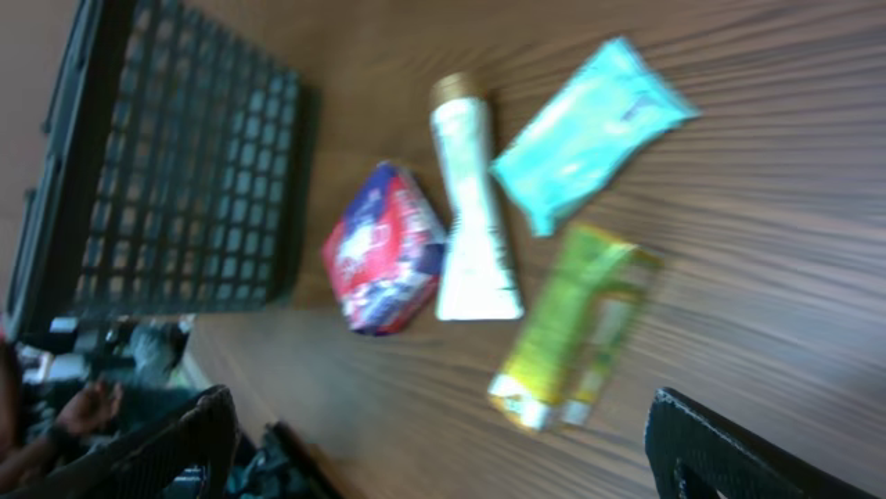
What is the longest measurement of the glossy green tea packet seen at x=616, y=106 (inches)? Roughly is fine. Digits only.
5
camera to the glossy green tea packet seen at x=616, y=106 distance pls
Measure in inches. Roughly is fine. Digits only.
12
